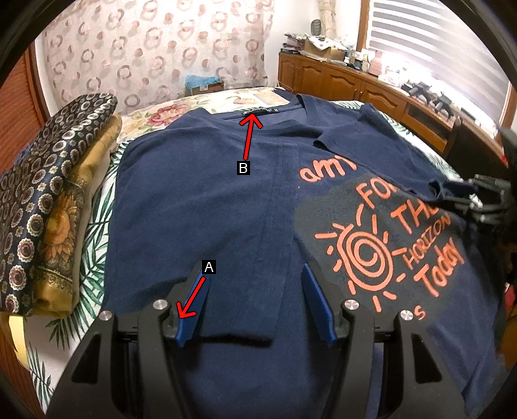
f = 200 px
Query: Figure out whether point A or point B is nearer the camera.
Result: point A
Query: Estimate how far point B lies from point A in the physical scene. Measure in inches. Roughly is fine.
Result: 11
